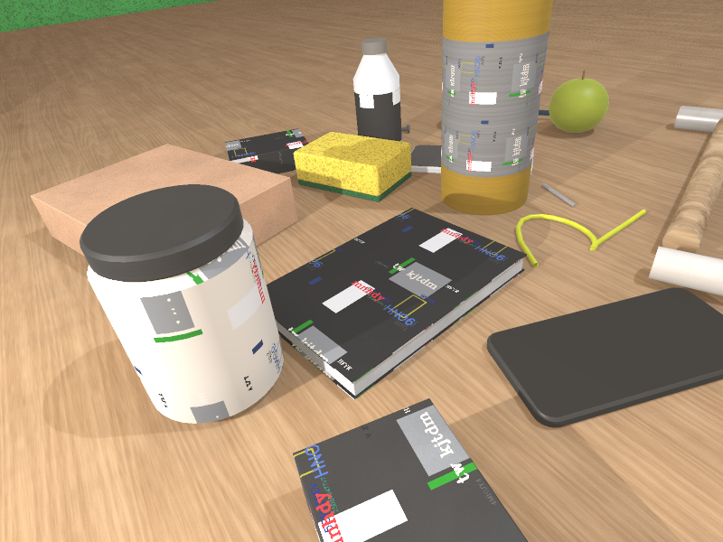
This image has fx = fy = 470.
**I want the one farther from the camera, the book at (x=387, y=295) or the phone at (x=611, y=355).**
the book

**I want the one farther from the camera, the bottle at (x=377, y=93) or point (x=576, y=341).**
the bottle at (x=377, y=93)

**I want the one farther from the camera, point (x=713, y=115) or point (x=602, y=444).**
point (x=713, y=115)

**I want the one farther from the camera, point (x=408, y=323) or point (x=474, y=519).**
point (x=408, y=323)

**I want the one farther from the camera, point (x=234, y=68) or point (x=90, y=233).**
point (x=234, y=68)

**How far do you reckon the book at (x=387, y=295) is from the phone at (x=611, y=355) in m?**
0.149m

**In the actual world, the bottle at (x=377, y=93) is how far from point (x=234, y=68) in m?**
0.751m

